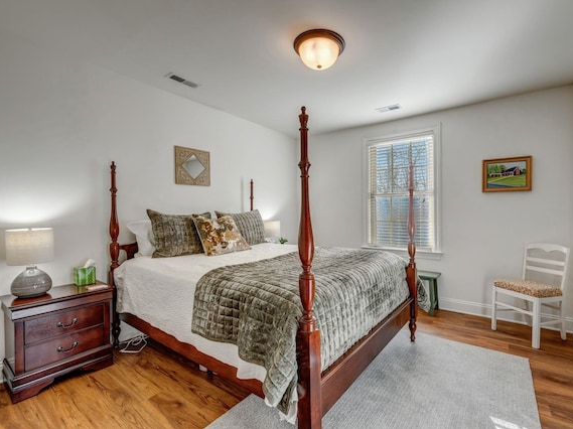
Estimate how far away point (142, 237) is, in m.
2.668
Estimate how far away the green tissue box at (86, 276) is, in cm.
230.9
